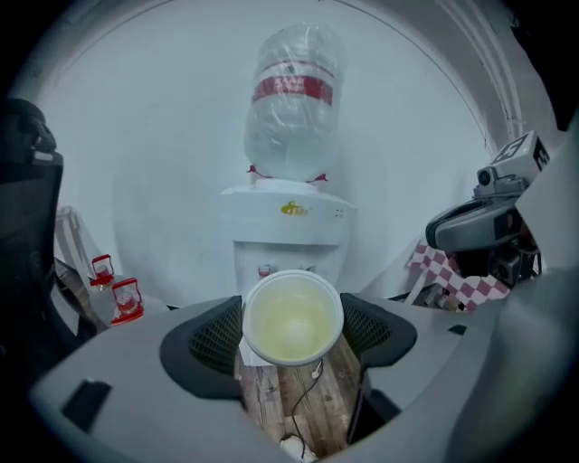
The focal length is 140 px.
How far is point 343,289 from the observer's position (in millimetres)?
777

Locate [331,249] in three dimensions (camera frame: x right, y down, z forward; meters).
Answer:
(0.096, 0.042, 0.315)

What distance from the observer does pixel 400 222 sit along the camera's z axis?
2.162 ft

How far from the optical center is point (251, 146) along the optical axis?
281 mm

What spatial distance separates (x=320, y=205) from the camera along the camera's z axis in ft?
0.862

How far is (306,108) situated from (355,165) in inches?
14.55

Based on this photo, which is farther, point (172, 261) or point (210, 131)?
point (172, 261)

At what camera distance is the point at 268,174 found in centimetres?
31.8

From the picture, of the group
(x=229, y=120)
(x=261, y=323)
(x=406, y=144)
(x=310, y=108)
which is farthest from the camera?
(x=406, y=144)

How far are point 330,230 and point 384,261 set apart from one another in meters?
0.713

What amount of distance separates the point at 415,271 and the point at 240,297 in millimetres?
1301

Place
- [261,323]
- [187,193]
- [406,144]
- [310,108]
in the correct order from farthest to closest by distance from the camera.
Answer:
[406,144] → [187,193] → [310,108] → [261,323]

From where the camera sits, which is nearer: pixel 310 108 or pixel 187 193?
pixel 310 108

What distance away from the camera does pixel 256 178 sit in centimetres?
32.9

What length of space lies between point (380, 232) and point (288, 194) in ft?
2.095

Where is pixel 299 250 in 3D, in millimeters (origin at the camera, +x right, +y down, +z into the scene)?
(20, 44, 303)

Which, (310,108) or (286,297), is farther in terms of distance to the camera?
(310,108)

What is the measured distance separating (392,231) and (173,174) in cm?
107.6

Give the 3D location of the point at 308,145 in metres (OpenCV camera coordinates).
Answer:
(0.038, -0.195, 0.277)

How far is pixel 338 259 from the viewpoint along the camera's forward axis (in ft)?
1.078

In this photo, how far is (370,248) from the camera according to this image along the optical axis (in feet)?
2.243

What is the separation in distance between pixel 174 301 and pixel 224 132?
91.5 cm

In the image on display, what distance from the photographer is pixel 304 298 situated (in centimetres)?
9.2
